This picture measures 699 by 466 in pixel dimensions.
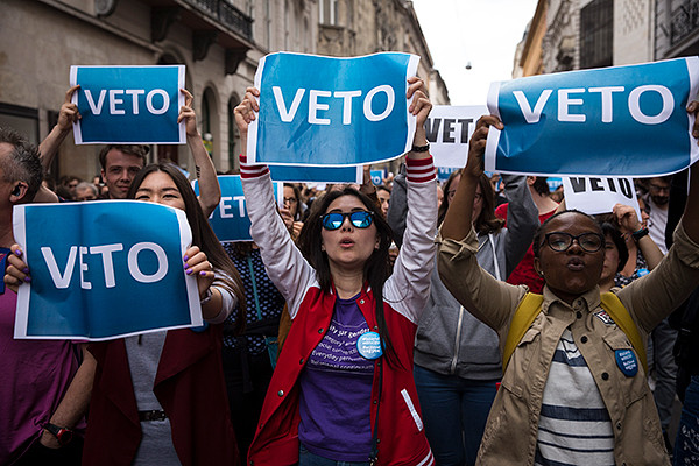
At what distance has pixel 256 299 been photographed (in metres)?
3.61

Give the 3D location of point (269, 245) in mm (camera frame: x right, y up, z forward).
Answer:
(-335, -51, 2590)

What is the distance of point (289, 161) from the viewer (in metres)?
2.63

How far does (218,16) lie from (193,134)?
16.5 metres

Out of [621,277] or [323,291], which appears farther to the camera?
[621,277]

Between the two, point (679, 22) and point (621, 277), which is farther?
point (679, 22)

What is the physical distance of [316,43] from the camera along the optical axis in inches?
1320

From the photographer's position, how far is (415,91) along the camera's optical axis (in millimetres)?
2477

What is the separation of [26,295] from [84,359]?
0.46 m

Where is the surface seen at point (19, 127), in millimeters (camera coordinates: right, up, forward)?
(-5752, 1836, 10750)

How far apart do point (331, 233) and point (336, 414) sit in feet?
2.43

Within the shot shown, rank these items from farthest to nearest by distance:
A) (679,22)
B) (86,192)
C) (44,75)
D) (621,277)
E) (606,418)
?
(679,22) → (44,75) → (86,192) → (621,277) → (606,418)

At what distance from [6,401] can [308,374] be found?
3.88 ft

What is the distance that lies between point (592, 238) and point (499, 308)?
0.43m

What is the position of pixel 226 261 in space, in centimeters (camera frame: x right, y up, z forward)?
(-54, -13, 273)

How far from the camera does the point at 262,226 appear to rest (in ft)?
8.42

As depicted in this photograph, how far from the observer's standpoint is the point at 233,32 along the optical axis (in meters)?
19.5

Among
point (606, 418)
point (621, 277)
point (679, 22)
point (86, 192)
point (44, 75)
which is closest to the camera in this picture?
point (606, 418)

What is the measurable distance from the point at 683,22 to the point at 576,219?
20475 millimetres

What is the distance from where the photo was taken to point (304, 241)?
286 centimetres

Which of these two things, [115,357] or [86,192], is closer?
[115,357]

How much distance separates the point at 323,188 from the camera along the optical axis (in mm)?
11086

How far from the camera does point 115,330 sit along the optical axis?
2.21m
